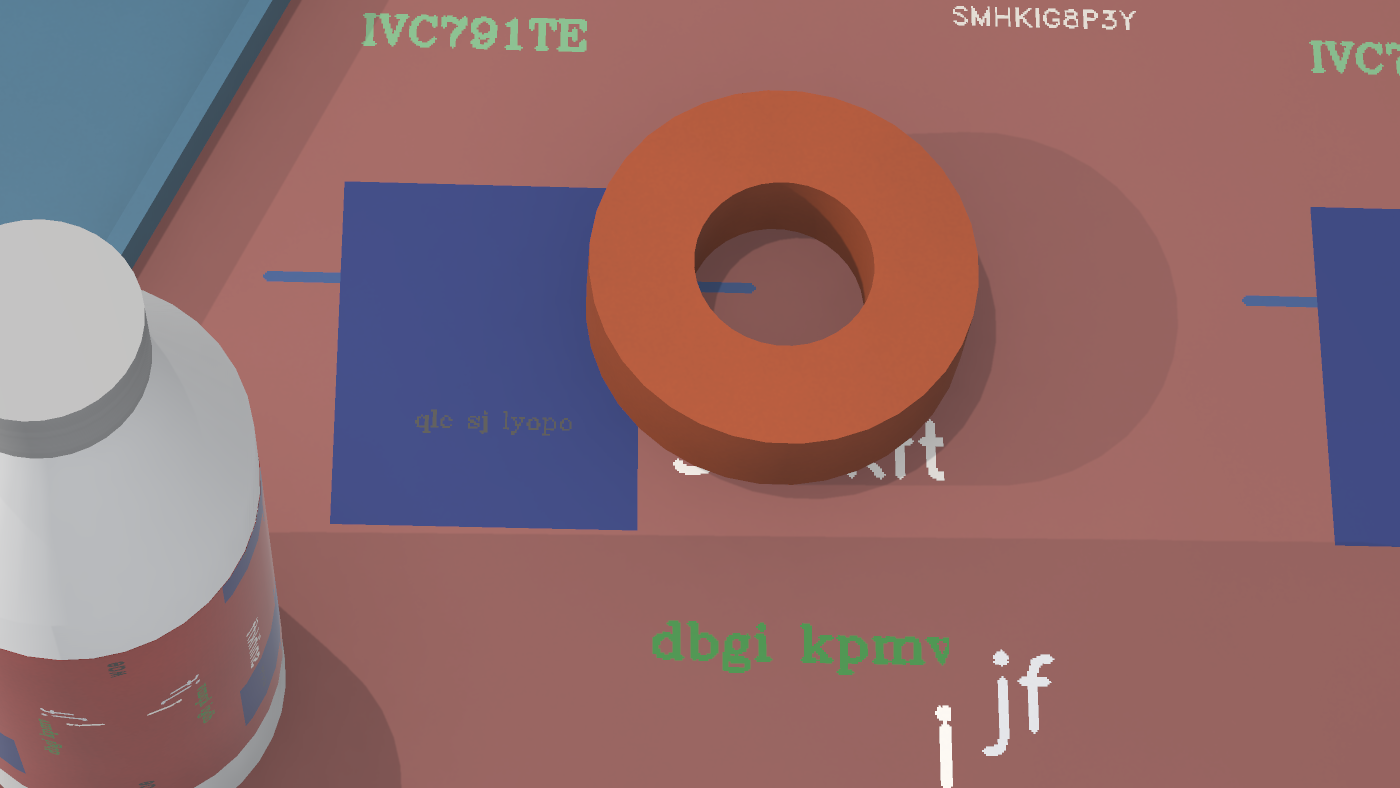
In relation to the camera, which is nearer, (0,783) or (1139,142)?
(0,783)

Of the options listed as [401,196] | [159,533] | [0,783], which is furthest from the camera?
[401,196]

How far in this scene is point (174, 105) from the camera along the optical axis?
0.677 metres

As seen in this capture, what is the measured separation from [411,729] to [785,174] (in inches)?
4.69

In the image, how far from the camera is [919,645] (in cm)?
64.7

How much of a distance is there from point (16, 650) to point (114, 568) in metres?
0.027

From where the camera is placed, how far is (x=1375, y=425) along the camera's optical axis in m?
0.669

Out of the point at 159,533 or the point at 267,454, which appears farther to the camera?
the point at 267,454

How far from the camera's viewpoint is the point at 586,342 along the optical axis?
0.666 meters

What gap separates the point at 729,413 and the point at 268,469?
0.271 ft

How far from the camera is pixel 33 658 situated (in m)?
0.544

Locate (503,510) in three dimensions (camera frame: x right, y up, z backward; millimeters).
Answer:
(-35, -21, -653)

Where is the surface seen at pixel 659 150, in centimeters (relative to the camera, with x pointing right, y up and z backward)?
(-0.7, 4.3, -66.1)

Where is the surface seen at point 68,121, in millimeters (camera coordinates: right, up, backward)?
(-115, 50, -675)

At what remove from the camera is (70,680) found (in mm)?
552

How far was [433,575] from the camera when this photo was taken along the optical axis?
64.7 cm

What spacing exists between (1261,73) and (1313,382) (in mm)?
64

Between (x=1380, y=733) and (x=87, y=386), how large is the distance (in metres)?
0.257

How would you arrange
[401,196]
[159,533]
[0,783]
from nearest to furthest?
[159,533]
[0,783]
[401,196]

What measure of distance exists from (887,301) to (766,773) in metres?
0.086

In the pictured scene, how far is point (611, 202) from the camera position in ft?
2.154

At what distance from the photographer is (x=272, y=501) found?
65.1 cm

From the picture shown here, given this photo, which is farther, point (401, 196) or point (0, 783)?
point (401, 196)
